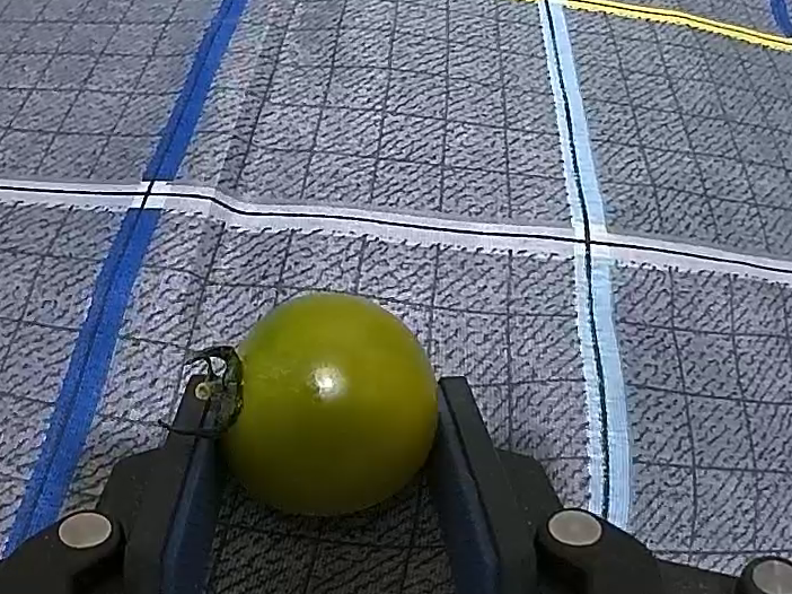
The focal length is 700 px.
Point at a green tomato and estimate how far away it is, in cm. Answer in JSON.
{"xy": [336, 404], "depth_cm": 9.6}
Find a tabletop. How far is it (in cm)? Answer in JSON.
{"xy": [387, 88], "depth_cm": 18.6}
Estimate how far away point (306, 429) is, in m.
0.096
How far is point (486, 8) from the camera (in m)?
0.213
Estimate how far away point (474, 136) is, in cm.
17.5
